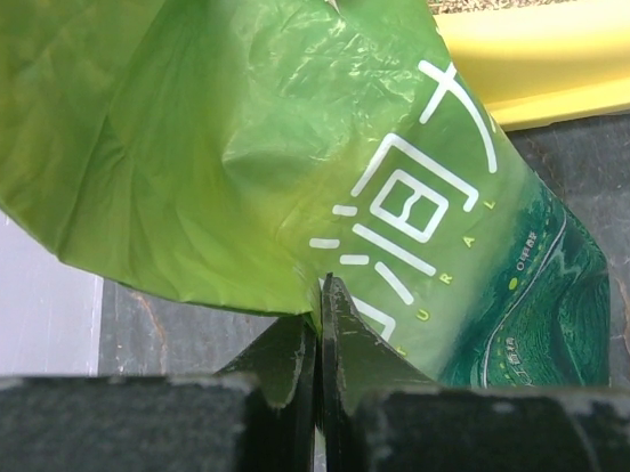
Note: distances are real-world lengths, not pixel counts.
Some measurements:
need distance the spot at column 193, row 326 to the spot at column 272, row 371
42.1 cm

Which is nearer to us in this shot, the spot at column 193, row 326 or the spot at column 304, row 268?
the spot at column 304, row 268

How far is the spot at column 272, row 371 from where the picture was taken?
8.2 cm

